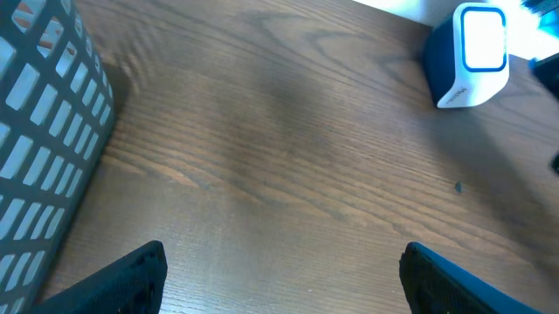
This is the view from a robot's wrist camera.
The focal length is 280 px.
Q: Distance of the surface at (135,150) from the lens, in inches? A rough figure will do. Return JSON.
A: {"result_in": 13}
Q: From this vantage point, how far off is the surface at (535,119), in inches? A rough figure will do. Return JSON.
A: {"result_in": 18}
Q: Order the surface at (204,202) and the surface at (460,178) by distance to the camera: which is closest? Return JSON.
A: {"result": "surface at (204,202)"}
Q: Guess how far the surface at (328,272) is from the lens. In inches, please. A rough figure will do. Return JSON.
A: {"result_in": 13}
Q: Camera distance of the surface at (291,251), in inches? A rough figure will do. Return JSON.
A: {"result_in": 13}
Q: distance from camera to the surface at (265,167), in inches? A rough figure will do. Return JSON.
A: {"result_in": 14}
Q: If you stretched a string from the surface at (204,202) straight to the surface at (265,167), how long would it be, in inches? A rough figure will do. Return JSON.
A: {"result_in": 3}
